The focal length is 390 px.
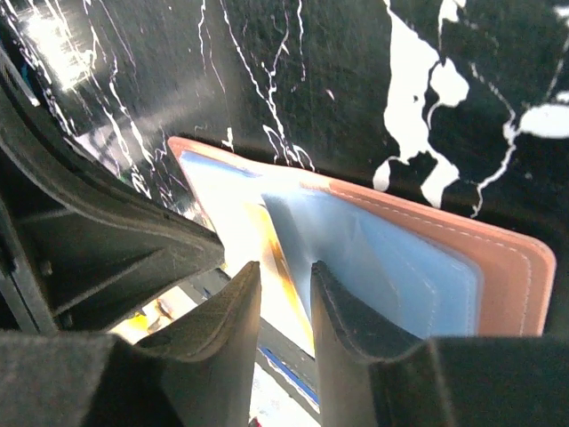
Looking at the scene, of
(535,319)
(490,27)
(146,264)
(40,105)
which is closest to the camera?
(490,27)

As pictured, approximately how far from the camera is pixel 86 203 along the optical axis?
0.128 m

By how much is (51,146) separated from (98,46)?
3.09 inches

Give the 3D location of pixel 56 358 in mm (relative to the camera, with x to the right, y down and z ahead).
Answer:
(-19, 12, 32)

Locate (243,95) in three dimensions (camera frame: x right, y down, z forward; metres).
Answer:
(-0.013, -0.038, 0.124)

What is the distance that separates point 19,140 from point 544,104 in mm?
123

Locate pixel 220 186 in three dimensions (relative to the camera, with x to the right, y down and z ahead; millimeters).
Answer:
(-28, -12, 170)

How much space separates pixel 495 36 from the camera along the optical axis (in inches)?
2.44

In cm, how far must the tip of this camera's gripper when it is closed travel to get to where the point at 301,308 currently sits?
3.8

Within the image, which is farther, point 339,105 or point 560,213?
point 339,105

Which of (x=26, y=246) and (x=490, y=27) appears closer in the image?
(x=490, y=27)

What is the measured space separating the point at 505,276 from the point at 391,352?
38mm

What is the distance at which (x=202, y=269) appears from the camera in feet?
0.616

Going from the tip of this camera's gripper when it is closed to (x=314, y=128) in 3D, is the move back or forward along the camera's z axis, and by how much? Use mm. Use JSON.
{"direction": "back", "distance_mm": 41}

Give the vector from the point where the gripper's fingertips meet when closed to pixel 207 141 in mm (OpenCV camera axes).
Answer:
(-33, -51, 14)

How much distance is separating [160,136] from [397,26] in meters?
0.154

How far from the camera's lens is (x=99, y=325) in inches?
6.27

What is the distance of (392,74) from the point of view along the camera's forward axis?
0.263 ft

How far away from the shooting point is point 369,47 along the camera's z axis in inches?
3.16

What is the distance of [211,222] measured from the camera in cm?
20.7

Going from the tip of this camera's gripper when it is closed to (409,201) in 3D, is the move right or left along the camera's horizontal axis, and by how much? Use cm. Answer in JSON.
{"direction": "right", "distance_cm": 3.2}

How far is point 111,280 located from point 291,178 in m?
0.084

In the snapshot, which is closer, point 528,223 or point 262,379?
point 528,223

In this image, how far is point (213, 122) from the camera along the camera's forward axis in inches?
5.86

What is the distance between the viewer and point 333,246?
5.10 inches

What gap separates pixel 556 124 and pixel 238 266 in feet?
0.549

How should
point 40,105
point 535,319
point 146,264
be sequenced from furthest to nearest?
point 40,105 → point 146,264 → point 535,319
